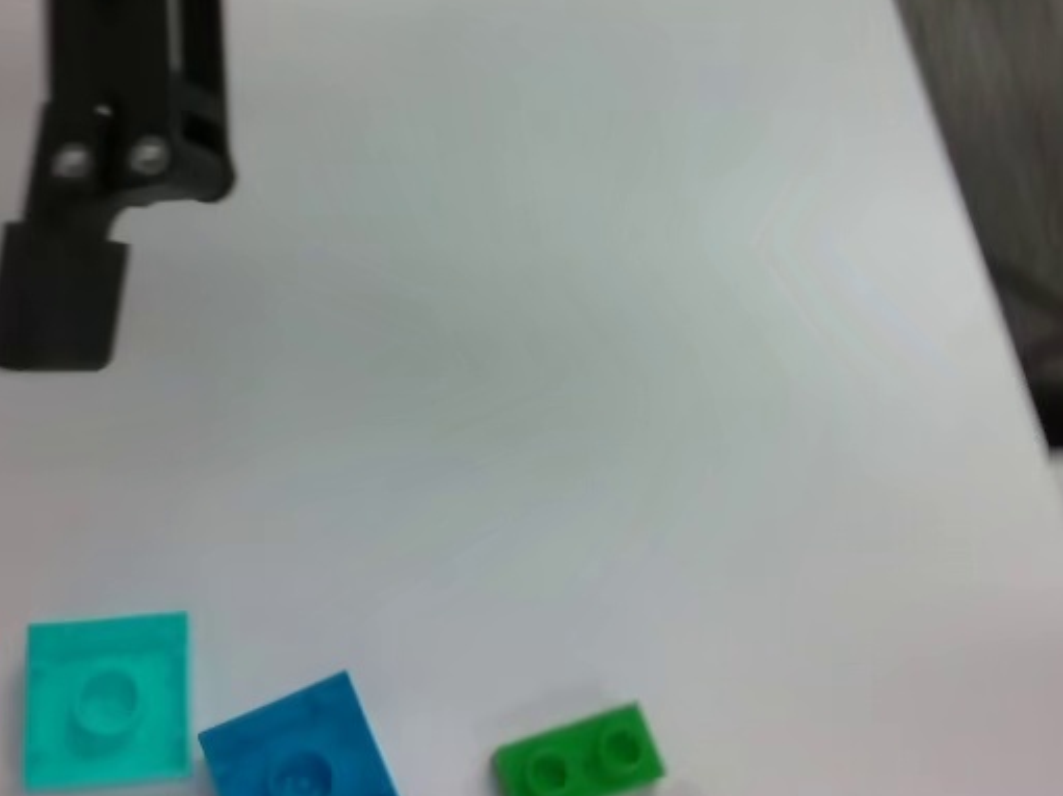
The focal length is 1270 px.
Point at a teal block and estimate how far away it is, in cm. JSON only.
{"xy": [105, 682], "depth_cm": 25.1}
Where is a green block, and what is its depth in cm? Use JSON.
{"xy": [578, 765], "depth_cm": 25.2}
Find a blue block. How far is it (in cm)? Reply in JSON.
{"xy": [299, 772], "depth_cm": 24.6}
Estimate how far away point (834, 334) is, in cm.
30.9
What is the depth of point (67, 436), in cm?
28.3
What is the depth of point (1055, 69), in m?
1.342
